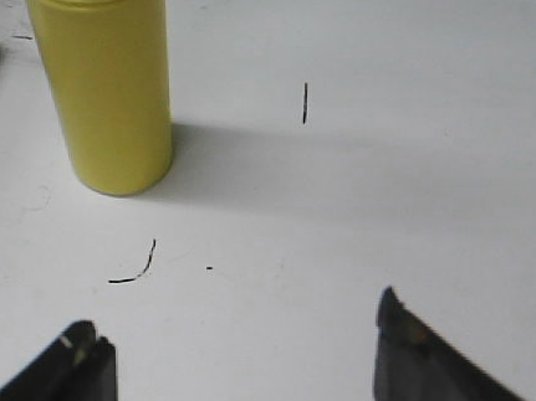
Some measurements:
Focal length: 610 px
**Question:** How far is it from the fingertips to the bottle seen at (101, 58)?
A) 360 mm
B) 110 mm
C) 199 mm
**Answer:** C) 199 mm

